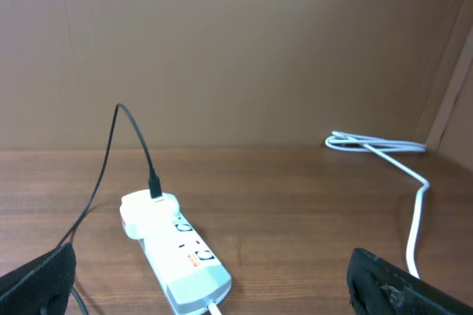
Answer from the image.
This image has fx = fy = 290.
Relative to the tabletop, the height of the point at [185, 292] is 24 millimetres.
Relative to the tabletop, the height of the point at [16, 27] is 248 millimetres.
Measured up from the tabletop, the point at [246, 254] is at 0 millimetres.
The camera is 260 millimetres above the tabletop.
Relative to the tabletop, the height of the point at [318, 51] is 206 millimetres.
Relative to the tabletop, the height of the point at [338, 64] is 181 millimetres.
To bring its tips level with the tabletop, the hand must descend 188 millimetres.
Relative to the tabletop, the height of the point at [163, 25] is 252 millimetres.
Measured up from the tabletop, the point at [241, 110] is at 84 millimetres.
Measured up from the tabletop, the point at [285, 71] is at 167 millimetres.
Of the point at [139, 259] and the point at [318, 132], the point at [139, 259] is lower.
